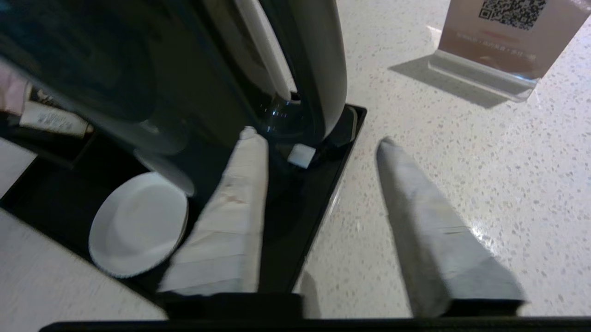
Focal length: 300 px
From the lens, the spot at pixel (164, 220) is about 27.7 cm away.
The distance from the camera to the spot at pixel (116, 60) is 13.2 cm.
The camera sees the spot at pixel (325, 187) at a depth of 27.4 cm.
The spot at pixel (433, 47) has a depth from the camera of 32.9 cm.
